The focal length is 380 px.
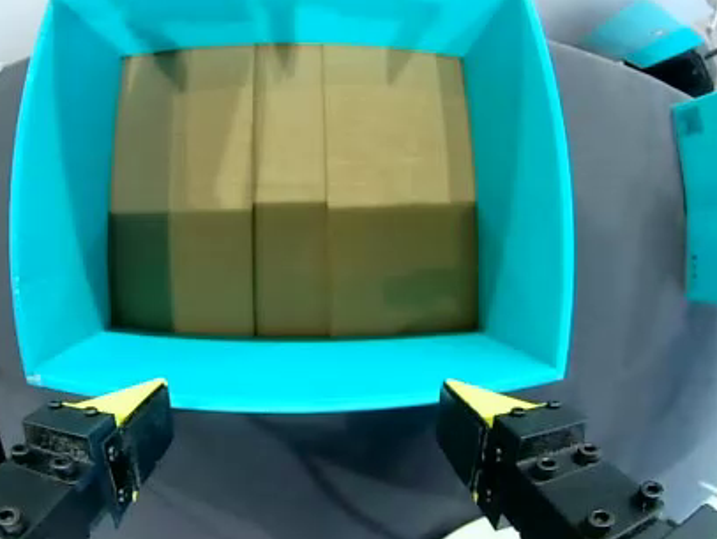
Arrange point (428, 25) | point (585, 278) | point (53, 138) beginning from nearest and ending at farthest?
point (53, 138), point (428, 25), point (585, 278)

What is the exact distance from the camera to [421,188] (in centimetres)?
33.8

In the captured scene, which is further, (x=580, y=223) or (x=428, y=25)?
(x=580, y=223)

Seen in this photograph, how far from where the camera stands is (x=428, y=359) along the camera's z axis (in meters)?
0.27

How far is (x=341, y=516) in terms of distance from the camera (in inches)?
14.19

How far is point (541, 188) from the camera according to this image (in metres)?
0.24

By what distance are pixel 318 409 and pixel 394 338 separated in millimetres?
148

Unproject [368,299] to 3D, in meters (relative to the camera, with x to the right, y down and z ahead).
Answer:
(0.009, 0.027, 0.337)

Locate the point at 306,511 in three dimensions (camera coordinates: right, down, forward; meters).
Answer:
(-0.048, 0.272, 0.354)

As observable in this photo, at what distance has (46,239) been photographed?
0.656ft

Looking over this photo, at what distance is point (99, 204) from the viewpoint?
27.7 cm

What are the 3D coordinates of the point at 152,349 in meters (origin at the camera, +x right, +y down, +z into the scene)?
(-0.163, 0.067, 0.263)

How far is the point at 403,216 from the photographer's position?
1.107ft

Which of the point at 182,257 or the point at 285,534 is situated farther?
the point at 285,534

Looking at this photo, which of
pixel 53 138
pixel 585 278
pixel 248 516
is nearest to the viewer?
pixel 53 138

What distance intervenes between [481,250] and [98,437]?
0.34 metres

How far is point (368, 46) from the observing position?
1.050 feet

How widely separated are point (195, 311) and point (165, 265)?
5.1 cm

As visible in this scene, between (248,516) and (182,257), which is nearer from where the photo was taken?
(182,257)

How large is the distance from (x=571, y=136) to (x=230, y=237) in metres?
0.39

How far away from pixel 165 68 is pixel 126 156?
0.10 metres

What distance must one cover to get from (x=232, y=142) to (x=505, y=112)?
242mm

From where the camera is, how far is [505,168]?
289 mm
